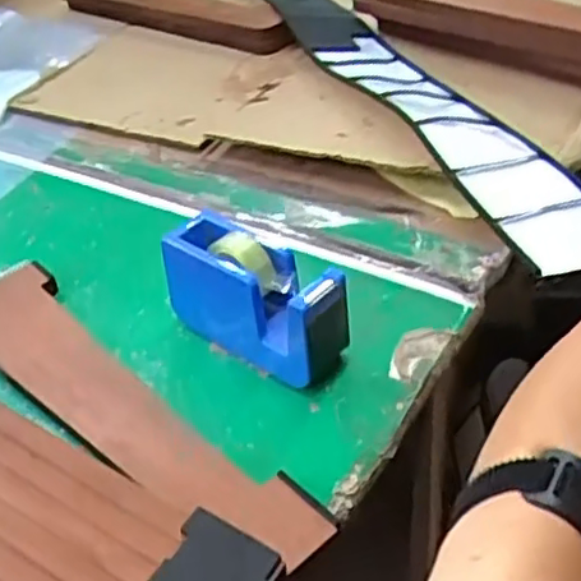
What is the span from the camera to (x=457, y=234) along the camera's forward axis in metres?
0.632

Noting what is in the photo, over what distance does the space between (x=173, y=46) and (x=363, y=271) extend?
460 millimetres

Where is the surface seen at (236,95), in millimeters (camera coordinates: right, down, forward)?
(-55, -202, 816)

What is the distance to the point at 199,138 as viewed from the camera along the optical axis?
75.9 cm

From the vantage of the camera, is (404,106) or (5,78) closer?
(404,106)

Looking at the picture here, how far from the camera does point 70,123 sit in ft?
2.678

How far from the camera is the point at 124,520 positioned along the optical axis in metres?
0.411

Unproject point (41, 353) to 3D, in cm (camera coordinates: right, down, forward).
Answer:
(-17.4, 4.4, 55.5)

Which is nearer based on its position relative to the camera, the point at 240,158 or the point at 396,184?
the point at 396,184

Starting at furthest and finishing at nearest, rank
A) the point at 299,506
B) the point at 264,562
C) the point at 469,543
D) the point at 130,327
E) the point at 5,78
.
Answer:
1. the point at 5,78
2. the point at 130,327
3. the point at 299,506
4. the point at 264,562
5. the point at 469,543

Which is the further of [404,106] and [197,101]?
[197,101]

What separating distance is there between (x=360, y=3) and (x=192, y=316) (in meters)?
0.484

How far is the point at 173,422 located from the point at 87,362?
3.52 inches

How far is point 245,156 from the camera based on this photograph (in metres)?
0.743

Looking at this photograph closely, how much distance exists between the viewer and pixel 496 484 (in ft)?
1.118

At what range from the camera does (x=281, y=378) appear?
0.535 m

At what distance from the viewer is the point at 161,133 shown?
2.563 ft

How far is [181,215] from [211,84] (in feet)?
0.674

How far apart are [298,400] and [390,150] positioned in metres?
0.262

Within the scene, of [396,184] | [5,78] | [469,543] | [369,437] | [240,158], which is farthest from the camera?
[5,78]

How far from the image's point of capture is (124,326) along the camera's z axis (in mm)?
597

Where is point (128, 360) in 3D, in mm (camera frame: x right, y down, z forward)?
(-114, 49, 562)

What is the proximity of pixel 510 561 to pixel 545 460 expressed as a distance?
0.057 meters
